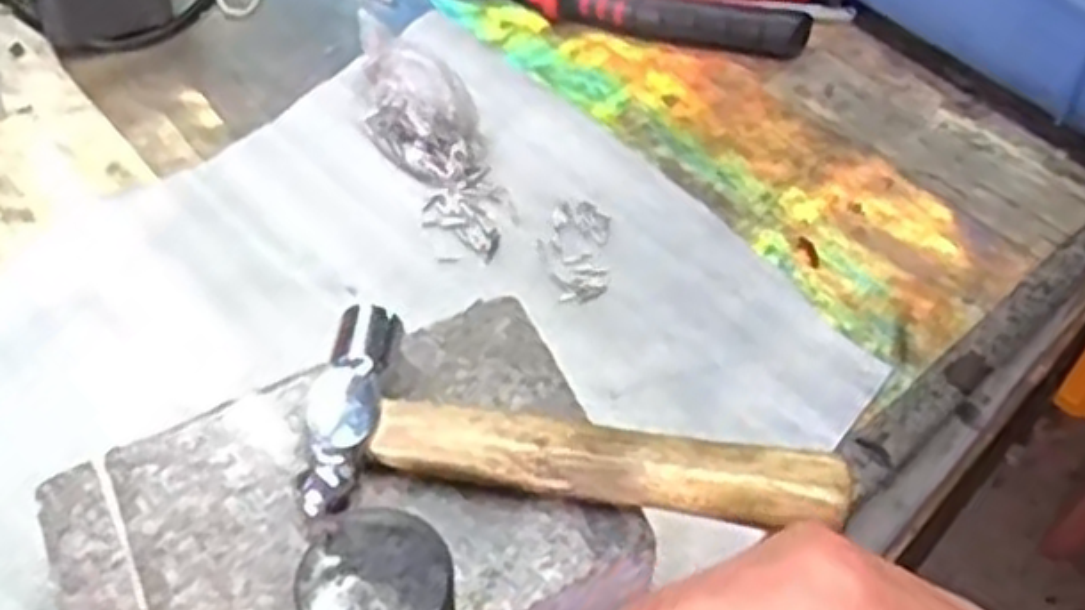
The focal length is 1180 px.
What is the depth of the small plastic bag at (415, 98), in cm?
50.2
